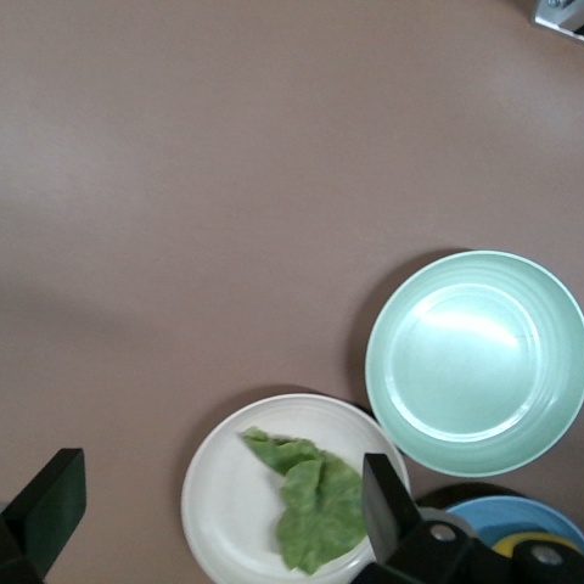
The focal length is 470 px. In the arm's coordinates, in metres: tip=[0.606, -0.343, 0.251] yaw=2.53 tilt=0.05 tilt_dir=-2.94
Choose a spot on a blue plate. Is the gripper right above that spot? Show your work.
Blue plate: pixel (512, 517)
Where the gripper would land: (232, 352)
Error right in the picture ≈ 0.248 m
Error up in the picture ≈ -0.152 m
Picture right, in the arm's axes = (cos(yaw), sin(yaw)) = (cos(2.53), sin(2.53)) = (-0.819, 0.574)
Picture up, in the arm's axes = (-sin(yaw), cos(yaw)) = (-0.574, -0.819)
Move = error right × picture right + error up × picture up = 0.248 × (-0.819, 0.574) + (-0.152) × (-0.574, -0.819) = (-0.116, 0.267) m
New position = tip + move = (0.606, -0.343) + (-0.116, 0.267) = (0.490, -0.076) m
Distance to move = √((-0.116)² + 0.267²) = 0.291 m
Lined up (within 0.02 m)? 0.291 ≥ 0.02, so no
